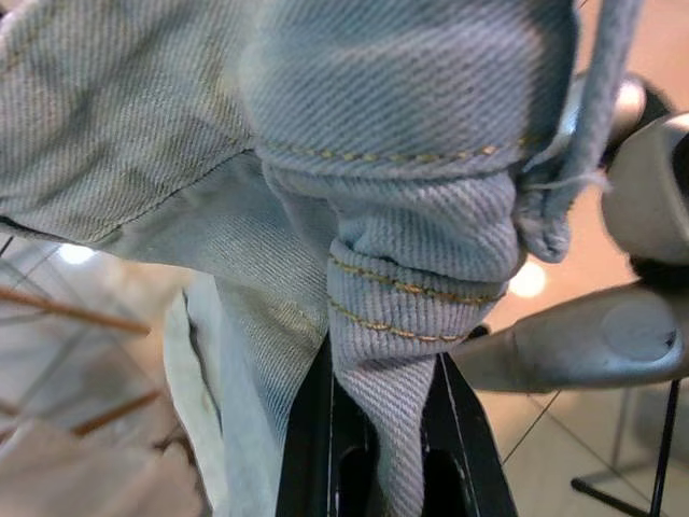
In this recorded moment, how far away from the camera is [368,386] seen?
0.213ft

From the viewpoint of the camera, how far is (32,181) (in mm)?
88

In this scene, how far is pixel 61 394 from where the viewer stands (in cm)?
84.2

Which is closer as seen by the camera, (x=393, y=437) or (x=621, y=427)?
(x=393, y=437)

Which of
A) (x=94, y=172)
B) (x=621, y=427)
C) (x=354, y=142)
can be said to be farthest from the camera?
(x=621, y=427)

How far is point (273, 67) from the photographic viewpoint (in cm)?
6.1

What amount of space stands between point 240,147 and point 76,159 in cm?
3.2

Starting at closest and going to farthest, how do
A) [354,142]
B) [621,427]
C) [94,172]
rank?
[354,142]
[94,172]
[621,427]

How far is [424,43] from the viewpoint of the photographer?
0.174ft

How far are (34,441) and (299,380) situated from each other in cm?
40.8

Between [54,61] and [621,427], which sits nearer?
[54,61]

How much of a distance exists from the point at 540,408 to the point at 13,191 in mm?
1052

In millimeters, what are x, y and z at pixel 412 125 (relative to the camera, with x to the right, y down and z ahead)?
(9, -17, 56)

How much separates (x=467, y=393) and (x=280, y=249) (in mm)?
53

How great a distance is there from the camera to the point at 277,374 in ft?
0.34

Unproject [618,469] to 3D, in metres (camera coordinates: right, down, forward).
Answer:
(0.558, 0.432, 0.879)

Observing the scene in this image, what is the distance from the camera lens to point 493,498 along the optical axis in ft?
0.20

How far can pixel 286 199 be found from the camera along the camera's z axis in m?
0.08

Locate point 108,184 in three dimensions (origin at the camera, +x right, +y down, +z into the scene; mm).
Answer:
(-51, -16, 92)

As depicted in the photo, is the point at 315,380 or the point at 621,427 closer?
the point at 315,380

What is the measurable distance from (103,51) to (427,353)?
0.244 feet

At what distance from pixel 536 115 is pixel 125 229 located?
0.301 ft

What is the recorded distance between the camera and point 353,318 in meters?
0.06
